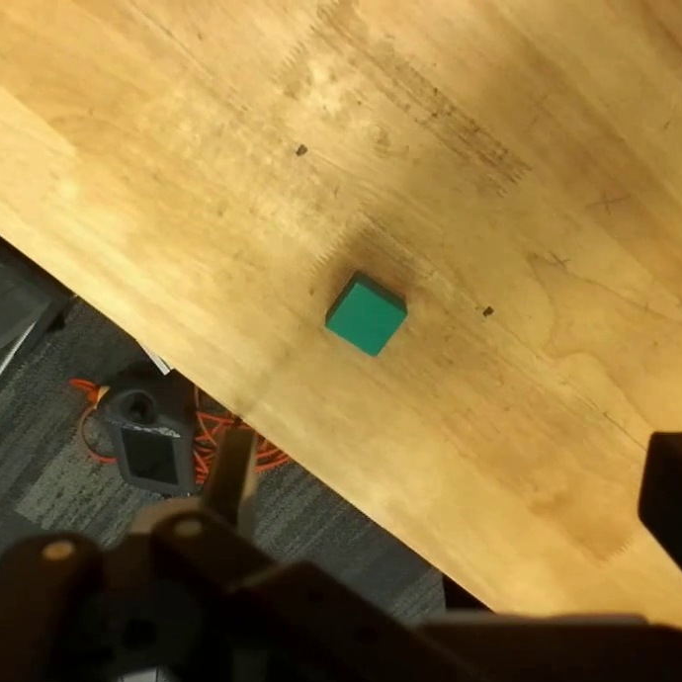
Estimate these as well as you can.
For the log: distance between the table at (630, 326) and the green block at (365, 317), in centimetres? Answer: Best guess: 15.4 cm.
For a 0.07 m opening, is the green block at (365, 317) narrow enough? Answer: yes
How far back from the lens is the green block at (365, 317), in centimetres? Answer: 39.5 cm or so.
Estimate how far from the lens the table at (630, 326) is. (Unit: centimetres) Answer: 41.5 cm.
